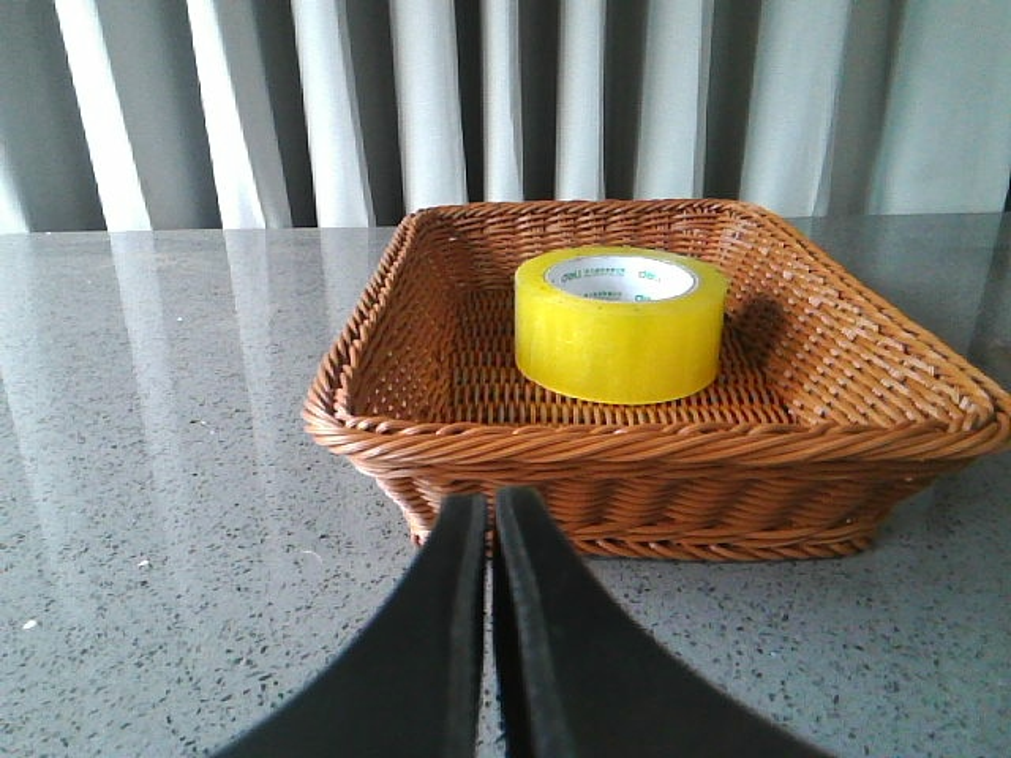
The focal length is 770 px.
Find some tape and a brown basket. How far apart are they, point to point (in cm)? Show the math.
Tape: pixel (620, 324), depth ≈ 36.9 cm
Brown basket: pixel (838, 406), depth ≈ 34.3 cm
Difference across the image ≈ 9.9 cm
Depth difference = 36.9 - 34.3 = 2.6 cm
Straight-line distance = √(difference across the image² + depth difference²) = √(9.9² + 2.6²) = 10.2 cm
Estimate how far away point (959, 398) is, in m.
0.278
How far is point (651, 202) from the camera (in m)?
0.541
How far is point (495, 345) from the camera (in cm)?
46.2
